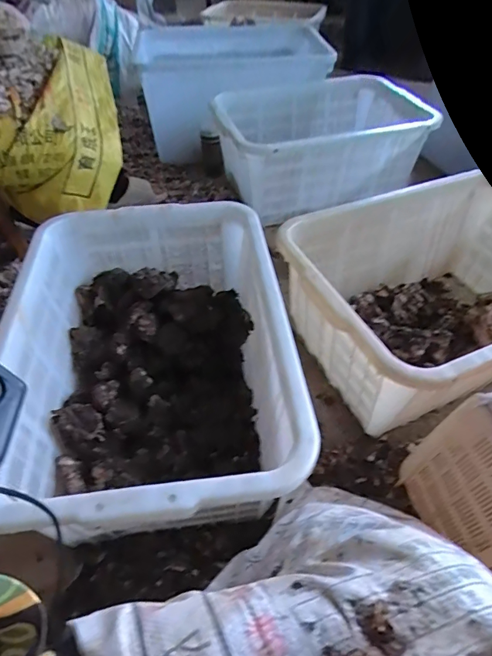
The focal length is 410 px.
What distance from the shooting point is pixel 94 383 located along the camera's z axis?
0.773 m

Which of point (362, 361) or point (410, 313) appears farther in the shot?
point (410, 313)

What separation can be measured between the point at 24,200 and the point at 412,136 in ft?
3.505

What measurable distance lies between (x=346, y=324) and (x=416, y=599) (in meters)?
0.425

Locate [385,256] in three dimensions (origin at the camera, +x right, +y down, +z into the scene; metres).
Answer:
(0.355, -0.181, 1.030)

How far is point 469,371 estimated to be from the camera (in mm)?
596

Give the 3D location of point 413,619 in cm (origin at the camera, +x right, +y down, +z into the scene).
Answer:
(11.4, 19.8, 27.5)

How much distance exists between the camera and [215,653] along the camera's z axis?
0.268 metres

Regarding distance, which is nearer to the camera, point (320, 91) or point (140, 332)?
point (140, 332)

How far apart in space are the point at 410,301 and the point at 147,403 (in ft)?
2.152

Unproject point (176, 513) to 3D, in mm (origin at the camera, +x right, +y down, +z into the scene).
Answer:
(-80, 212, 464)

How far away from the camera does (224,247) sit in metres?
0.955

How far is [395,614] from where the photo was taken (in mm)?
277

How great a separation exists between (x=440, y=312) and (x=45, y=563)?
36.73 inches

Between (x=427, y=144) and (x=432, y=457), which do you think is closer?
(x=432, y=457)

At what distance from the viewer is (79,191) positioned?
87.4 cm

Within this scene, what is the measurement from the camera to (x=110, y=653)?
10.76 inches

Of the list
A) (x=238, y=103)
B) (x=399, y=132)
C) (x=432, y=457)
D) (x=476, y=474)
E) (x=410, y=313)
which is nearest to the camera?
(x=476, y=474)

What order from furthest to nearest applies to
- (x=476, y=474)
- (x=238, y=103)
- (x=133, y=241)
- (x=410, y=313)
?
(x=238, y=103)
(x=410, y=313)
(x=133, y=241)
(x=476, y=474)

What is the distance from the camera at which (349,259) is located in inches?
38.49

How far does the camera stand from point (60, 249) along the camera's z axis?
82.4 centimetres

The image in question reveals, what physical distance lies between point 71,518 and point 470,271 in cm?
109.9

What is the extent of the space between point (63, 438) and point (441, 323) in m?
0.839
